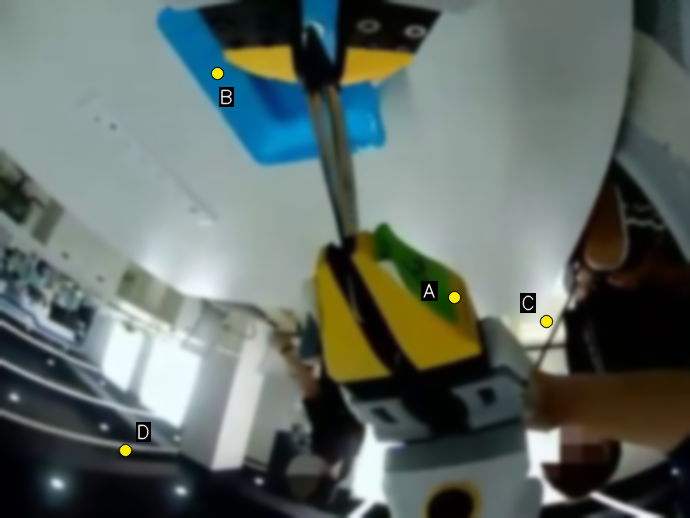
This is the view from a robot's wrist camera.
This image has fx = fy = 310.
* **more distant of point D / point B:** point D
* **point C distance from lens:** 2.70 m
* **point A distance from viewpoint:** 0.10 m
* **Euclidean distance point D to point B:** 4.36 m
